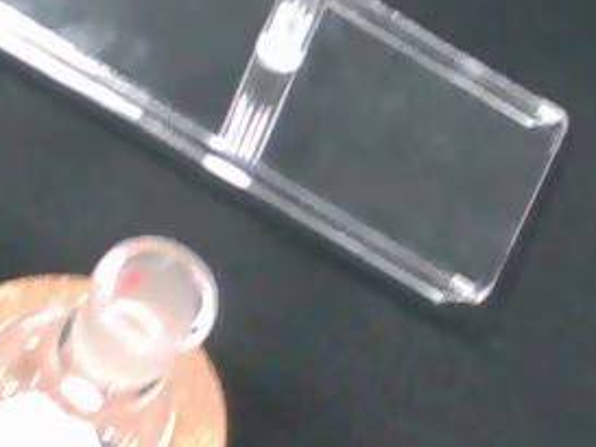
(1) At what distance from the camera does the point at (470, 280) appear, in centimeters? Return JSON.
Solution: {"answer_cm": 42.8}
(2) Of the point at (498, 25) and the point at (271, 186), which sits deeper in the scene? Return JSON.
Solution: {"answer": "point at (498, 25)"}
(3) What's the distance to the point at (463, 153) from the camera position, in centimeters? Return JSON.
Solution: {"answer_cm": 45.8}
